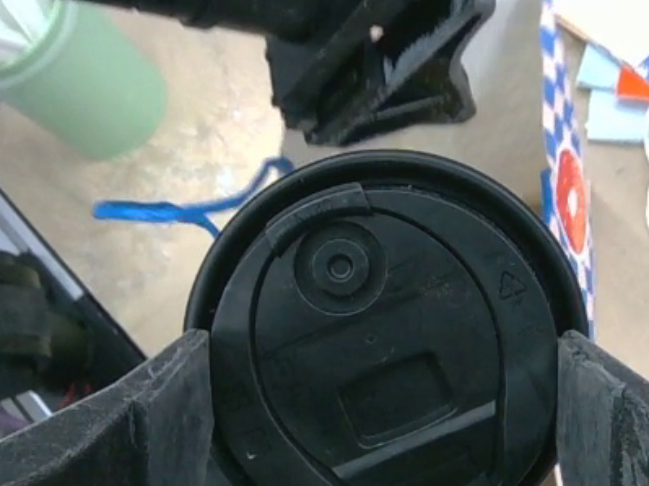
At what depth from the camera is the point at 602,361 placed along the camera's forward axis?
118 mm

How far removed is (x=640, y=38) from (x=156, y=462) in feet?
1.785

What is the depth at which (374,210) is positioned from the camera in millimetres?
141

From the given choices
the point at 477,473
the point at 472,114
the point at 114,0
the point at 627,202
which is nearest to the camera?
the point at 477,473

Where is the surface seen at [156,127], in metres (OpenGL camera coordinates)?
(-0.148, 0.103, -0.655)

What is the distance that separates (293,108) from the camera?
0.867 ft

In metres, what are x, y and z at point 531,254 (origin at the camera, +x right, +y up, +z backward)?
(0.042, -0.002, -0.139)

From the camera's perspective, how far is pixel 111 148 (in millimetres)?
644

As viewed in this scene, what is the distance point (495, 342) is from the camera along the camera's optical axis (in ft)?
0.452

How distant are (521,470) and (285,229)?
6.7 centimetres

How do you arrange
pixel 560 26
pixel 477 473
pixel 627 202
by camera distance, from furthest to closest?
pixel 560 26 → pixel 627 202 → pixel 477 473

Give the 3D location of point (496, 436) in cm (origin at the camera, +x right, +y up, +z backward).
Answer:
(3.4, -3.9, -13.7)

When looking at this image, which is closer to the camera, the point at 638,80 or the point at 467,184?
the point at 467,184

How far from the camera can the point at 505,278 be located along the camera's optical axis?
0.450ft

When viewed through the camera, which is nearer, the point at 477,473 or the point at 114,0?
the point at 477,473

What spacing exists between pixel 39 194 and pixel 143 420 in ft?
2.014

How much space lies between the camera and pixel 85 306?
2.038 feet

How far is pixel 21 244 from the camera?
2.148ft

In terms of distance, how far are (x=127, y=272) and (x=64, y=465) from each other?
1.834 feet

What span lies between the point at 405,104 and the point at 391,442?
0.566 feet

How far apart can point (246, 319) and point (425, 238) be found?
39 mm

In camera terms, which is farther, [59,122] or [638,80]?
[59,122]

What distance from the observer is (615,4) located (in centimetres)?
55.6
